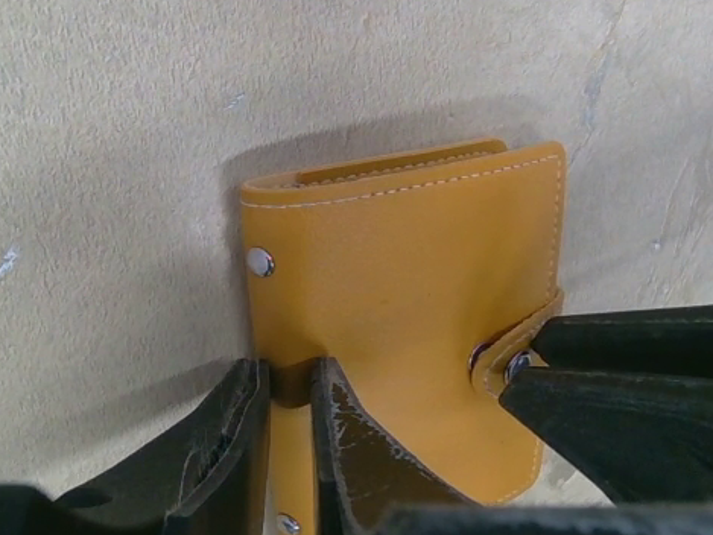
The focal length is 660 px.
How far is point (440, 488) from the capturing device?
0.078m

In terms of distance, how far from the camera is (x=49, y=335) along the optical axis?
129mm

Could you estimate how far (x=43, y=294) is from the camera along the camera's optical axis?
0.126 m

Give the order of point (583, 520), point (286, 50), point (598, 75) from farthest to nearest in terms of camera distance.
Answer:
point (598, 75) → point (286, 50) → point (583, 520)

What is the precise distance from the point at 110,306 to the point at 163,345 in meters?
0.015

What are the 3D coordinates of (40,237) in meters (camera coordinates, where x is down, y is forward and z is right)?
(-0.006, 0.122, -0.061)

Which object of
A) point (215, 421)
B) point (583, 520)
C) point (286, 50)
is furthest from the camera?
point (286, 50)

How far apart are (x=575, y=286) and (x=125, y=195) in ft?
0.450

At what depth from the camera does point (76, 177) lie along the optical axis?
0.122 m

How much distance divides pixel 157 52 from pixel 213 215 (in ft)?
0.113

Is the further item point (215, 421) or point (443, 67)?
point (443, 67)

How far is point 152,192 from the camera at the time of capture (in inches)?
5.12

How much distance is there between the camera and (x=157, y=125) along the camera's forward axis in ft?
0.413

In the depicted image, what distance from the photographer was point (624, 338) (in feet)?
0.493

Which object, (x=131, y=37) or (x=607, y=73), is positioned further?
(x=607, y=73)

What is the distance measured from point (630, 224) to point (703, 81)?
0.047 m

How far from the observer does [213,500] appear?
7.1 cm

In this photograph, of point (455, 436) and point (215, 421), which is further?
point (455, 436)

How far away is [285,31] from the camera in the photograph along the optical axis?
0.133 meters

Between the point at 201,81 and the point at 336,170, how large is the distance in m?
0.036

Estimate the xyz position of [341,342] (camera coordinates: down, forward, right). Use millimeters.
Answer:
(17, 147, -4)

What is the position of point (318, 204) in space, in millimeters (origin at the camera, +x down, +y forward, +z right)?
(-13, 133, -8)

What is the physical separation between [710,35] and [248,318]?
159mm
